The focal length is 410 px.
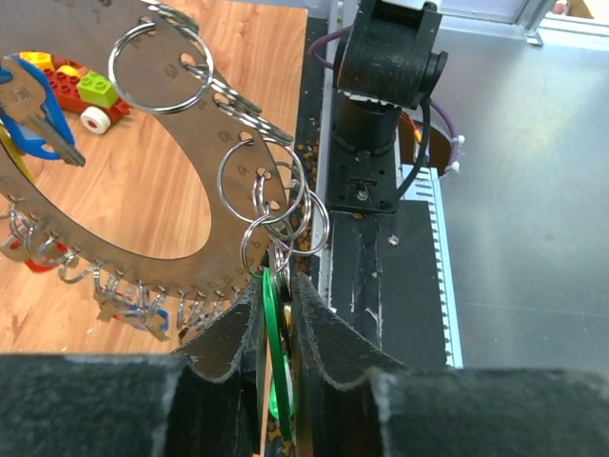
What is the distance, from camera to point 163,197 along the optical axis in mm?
391

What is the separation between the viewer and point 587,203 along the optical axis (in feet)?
1.468

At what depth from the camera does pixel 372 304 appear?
354 mm

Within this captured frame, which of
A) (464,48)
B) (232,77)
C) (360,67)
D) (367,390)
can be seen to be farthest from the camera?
(464,48)

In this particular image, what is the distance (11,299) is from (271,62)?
1.286ft

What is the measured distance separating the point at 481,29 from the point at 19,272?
66.9cm

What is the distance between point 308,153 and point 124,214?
0.649ft

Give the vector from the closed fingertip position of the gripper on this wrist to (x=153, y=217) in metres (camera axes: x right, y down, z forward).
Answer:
(-0.132, -0.029, 0.228)

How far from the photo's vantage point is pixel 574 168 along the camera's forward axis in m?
0.476

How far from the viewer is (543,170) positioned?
1.536ft

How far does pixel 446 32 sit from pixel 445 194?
1.022ft

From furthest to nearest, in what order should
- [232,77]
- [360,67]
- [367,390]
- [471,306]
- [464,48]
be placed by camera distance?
1. [464,48]
2. [232,77]
3. [471,306]
4. [360,67]
5. [367,390]

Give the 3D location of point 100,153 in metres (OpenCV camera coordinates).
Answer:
(-0.210, -0.077, 0.412)

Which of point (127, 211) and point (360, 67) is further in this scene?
point (127, 211)

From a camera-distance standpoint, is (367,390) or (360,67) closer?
(367,390)

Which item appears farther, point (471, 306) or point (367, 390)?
point (471, 306)

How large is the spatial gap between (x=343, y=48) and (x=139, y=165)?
8.95 inches

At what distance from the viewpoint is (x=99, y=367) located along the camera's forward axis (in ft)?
0.109

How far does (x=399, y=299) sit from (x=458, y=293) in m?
0.056

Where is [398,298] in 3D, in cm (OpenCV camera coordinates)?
(8.0, 6.0, 35.8)

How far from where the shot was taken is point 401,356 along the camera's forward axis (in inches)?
13.00

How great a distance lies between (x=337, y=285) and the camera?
14.27 inches

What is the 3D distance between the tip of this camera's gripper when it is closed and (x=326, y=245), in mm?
240

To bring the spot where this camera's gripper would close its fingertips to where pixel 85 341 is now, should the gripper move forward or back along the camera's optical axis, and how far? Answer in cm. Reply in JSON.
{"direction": "forward", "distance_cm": 15.9}

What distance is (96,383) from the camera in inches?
1.27

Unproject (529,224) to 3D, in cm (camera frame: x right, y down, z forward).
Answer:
(22.6, -0.4, 42.3)

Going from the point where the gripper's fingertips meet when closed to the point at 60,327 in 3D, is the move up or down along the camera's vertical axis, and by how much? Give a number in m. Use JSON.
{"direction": "down", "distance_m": 0.059}
